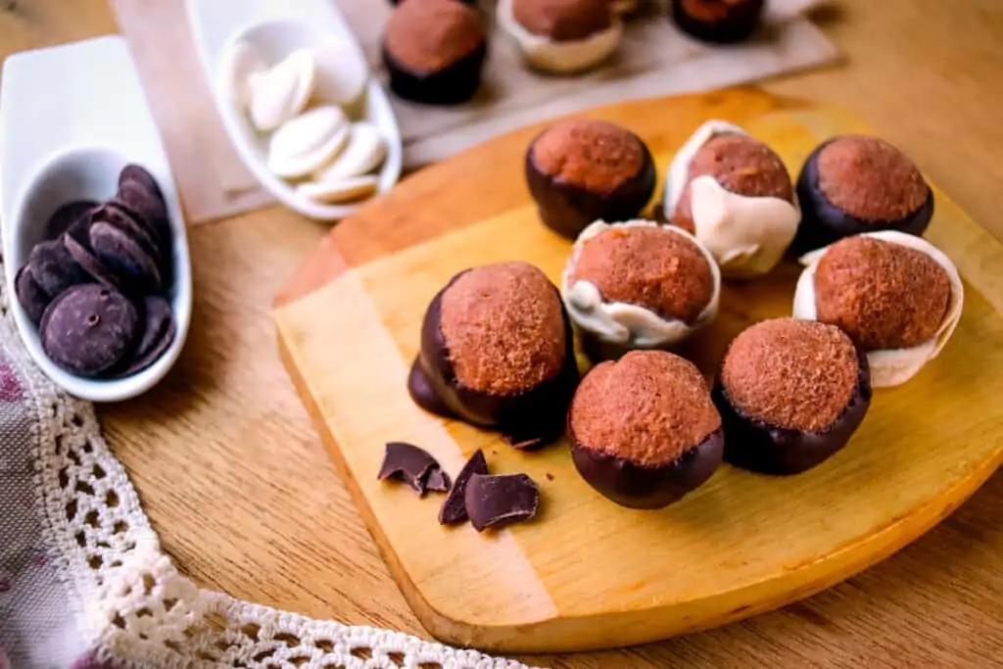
Operator: Depth-wise, which is further back, the oval white bowl at 272,52 or the chocolate shaving at 500,500?
Robot: The oval white bowl, it's more distant.
Operator: Tell me how far it is between the dark chocolate wafer disc at 88,329 and the oval white bowl at 272,52. Measure in m. No need to be exact.
Robot: Close to 0.12 m.
Operator: Q: distance between the chocolate shaving at 500,500 and the surface at 436,569, in m? No need to be exact.
Robot: roughly 0.02 m
